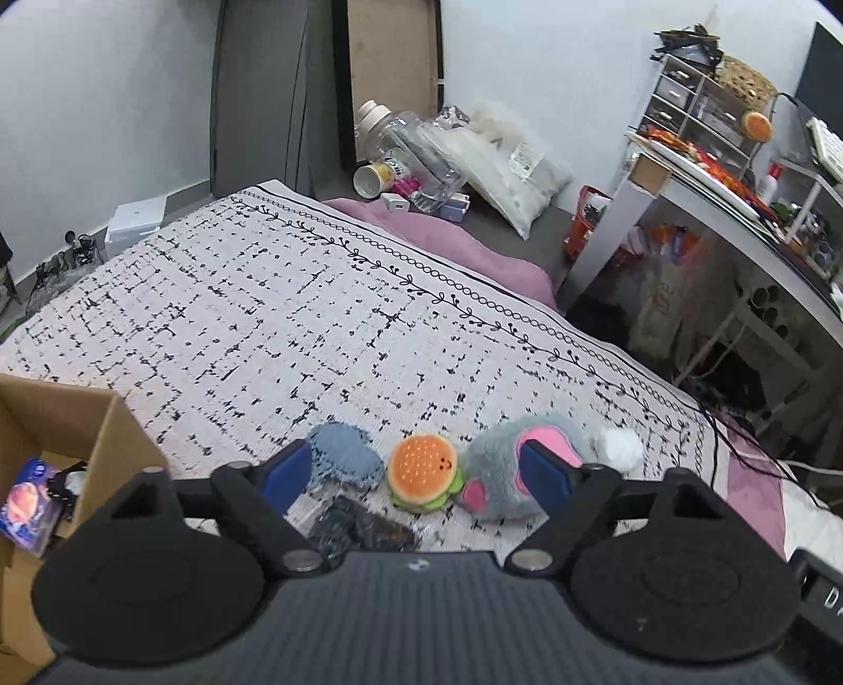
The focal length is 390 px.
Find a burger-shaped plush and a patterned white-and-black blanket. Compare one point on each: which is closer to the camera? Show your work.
Burger-shaped plush: at (422, 470), depth: about 26.2 cm
Patterned white-and-black blanket: at (263, 315), depth: about 36.5 cm
Depths: 26.2 < 36.5
Answer: burger-shaped plush
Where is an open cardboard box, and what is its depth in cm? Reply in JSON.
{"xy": [105, 438], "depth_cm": 15.5}
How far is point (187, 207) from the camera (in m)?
1.29
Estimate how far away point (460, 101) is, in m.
0.80
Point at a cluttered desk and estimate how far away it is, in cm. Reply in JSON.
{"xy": [727, 211], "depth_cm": 30.8}
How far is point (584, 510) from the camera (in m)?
0.07
